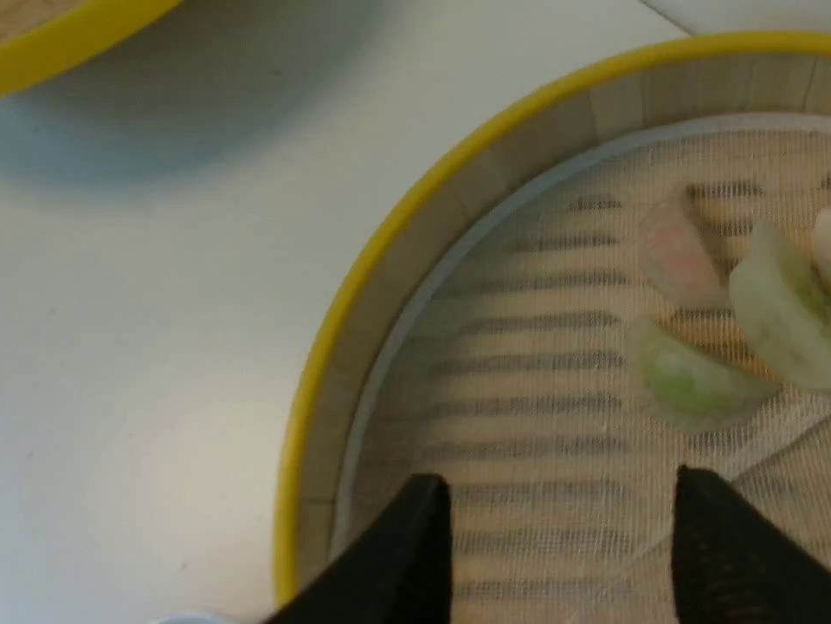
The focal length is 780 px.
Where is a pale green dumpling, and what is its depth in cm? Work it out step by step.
Pixel: (707, 395)
Edge pixels: (631, 355), (749, 416)
Size in the image = sqrt((749 - 631)^2 + (416 - 355)^2) = 133 px
True size ≈ 3.9 cm
Distance = focal length * true size / size in the image = 780 * 3.9 / 133 = 22.9 cm
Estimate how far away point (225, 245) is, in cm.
33.3
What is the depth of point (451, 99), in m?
0.328
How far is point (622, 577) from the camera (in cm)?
22.6
